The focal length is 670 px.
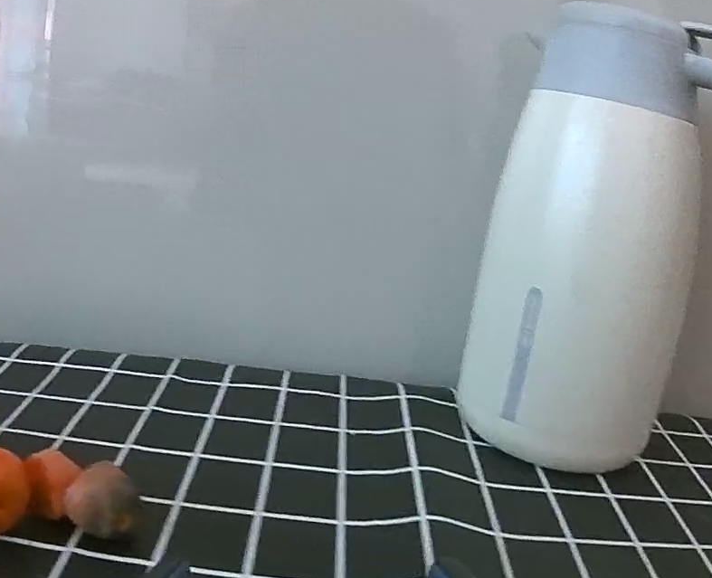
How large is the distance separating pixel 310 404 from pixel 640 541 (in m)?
0.21

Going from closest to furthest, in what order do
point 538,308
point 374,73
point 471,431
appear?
point 538,308
point 471,431
point 374,73

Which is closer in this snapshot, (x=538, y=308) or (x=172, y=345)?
(x=538, y=308)

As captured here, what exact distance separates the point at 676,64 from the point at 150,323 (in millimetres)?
381

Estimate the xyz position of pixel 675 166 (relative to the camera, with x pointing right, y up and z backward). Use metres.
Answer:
(0.168, 0.071, -0.326)

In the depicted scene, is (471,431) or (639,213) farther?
(471,431)

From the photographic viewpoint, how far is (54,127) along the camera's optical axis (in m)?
0.44

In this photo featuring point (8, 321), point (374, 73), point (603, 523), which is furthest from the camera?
point (8, 321)

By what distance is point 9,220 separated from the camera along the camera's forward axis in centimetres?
45.3

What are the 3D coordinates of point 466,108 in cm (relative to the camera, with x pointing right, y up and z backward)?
(7.3, 12.2, -43.7)

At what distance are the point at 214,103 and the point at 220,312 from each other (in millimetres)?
146

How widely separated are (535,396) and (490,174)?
164 mm

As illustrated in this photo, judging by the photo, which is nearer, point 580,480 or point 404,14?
point 580,480

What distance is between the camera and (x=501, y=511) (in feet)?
1.04

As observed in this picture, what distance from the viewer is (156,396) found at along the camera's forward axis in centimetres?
39.3

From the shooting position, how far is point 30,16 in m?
0.42

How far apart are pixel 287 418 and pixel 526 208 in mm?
181

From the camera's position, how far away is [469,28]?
0.42m

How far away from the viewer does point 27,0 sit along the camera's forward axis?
41.5 cm

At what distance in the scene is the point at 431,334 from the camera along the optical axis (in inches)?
18.57

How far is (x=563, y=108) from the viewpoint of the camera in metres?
0.34

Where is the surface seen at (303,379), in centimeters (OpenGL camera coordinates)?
(-3.5, -6.0, -44.5)

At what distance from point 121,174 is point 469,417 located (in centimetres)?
28.4
